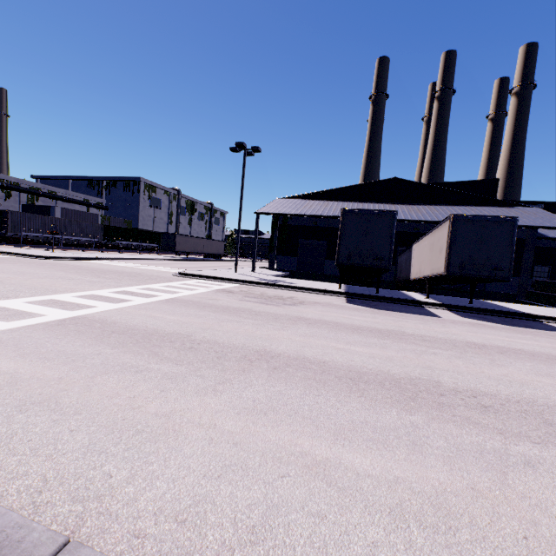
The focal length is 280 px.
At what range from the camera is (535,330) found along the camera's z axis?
10.8 metres

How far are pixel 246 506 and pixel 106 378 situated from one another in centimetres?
288

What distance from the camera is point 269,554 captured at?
1.83 metres

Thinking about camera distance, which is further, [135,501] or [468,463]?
[468,463]

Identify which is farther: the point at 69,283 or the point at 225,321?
the point at 69,283

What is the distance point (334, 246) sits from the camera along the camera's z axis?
29.4 metres

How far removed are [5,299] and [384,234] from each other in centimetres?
1432

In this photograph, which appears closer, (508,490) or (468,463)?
(508,490)

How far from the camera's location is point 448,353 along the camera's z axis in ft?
22.1

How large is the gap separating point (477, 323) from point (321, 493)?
11.6m

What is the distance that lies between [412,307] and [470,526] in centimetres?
1274

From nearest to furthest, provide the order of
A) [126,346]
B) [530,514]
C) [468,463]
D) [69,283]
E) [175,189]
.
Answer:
[530,514]
[468,463]
[126,346]
[69,283]
[175,189]

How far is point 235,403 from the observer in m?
3.62

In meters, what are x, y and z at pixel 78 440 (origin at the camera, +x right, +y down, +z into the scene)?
(-1.95, 1.58, 2.71)

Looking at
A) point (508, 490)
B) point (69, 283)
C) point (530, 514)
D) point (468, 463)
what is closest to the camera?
point (530, 514)

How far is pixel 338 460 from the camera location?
2.75 metres

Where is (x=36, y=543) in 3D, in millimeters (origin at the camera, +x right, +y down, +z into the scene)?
(-1483, 1632, 1710)

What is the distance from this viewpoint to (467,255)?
41.5 feet

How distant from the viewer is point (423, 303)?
1475cm

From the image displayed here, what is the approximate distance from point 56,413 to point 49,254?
27.0 metres

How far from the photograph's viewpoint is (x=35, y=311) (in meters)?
7.06

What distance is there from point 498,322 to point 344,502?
12.9 metres

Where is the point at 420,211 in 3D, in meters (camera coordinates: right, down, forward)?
(12.39, -5.76, 24.09)
